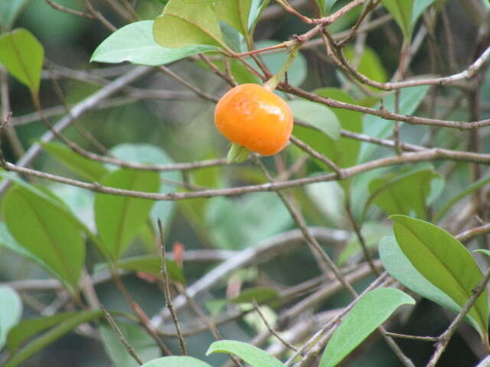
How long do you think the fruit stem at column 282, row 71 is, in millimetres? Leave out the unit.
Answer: 18
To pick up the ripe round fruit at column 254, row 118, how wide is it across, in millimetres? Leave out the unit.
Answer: 24
